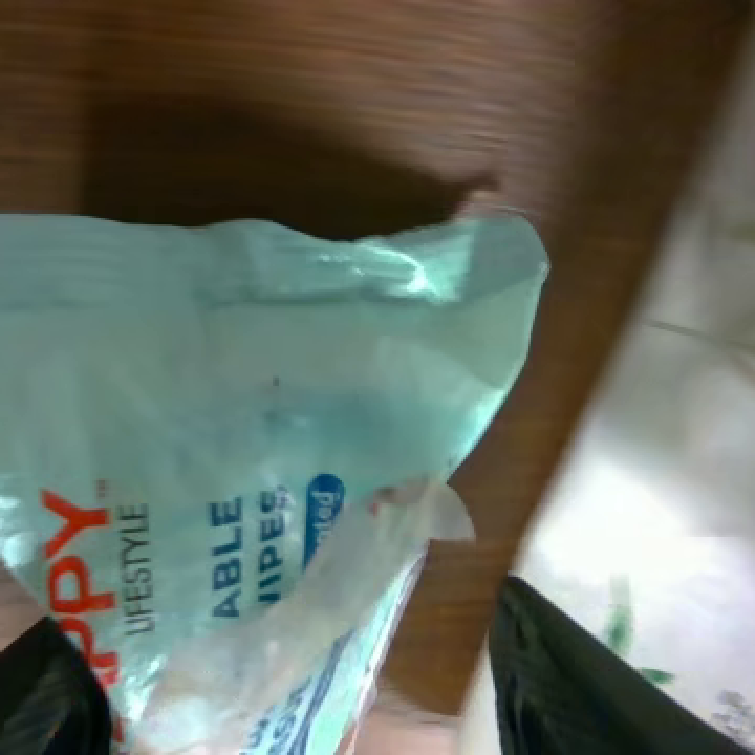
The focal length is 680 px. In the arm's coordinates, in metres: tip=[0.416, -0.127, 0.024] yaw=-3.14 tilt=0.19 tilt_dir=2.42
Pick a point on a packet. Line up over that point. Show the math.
Packet: at (168, 389)
Spot straight below the gripper: (277, 468)
Error right in the image ≈ -0.015 m
Error up in the image ≈ 0.031 m
Image right, in the arm's axes = (cos(yaw), sin(yaw)) = (cos(-3.14), sin(-3.14)) = (-1.000, -0.002)
Image up, in the arm's axes = (-sin(yaw), cos(yaw)) = (0.002, -1.000)
Move = error right × image right + error up × image up = -0.015 × (-1.000, -0.002) + 0.031 × (0.002, -1.000) = (0.015, -0.031) m
Goal = tip + move = (0.416, -0.127) + (0.015, -0.031) = (0.431, -0.158) m
Length of the move = √(0.015² + (-0.031)²) = 0.034 m
Lined up before moving (within 0.02 m)? 0.034 ≥ 0.02, so no
